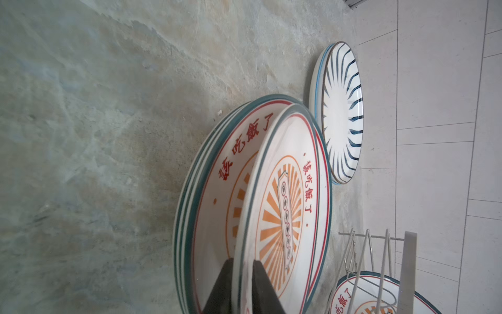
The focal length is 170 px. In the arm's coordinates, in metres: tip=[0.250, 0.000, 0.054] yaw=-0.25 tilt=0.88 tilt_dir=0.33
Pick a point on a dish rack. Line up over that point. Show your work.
Dish rack: at (403, 301)
Going straight down, the gripper lands at: (192, 240)
Offset right in the image ~ 0.220 m
Offset up in the image ~ -0.105 m
Image right, in the arm's axes = (cos(yaw), sin(yaw)) = (cos(-0.25), sin(-0.25)) = (0.969, -0.247)
Image up, in the arm's axes = (-sin(yaw), cos(yaw)) = (0.247, 0.969)
Move = offset right * image right + offset up * image up = 0.220 * (0.969, -0.247) + (-0.105) * (0.247, 0.969) = (0.187, -0.156) m
Goal = tip + move = (0.250, 0.000) + (0.187, -0.156) = (0.437, -0.156) m
Distance to move = sqrt(0.187**2 + (-0.156)**2) = 0.244 m
Lined up already (within 0.02 m)? 0.244 >= 0.02, so no
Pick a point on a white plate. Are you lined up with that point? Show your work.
White plate: at (335, 106)
Going straight down, the gripper lands at: (192, 240)
Offset right in the image ~ 0.243 m
Offset up in the image ~ 0.136 m
Image right, in the arm's axes = (cos(yaw), sin(yaw)) = (cos(-0.25), sin(-0.25)) = (0.969, -0.247)
Image up, in the arm's axes = (-sin(yaw), cos(yaw)) = (0.247, 0.969)
Move = offset right * image right + offset up * image up = 0.243 * (0.969, -0.247) + 0.136 * (0.247, 0.969) = (0.269, 0.072) m
Goal = tip + move = (0.250, 0.000) + (0.269, 0.072) = (0.519, 0.072) m
Distance to move = sqrt(0.269**2 + 0.072**2) = 0.278 m
Lined up (within 0.02 m)? 0.278 >= 0.02, so no
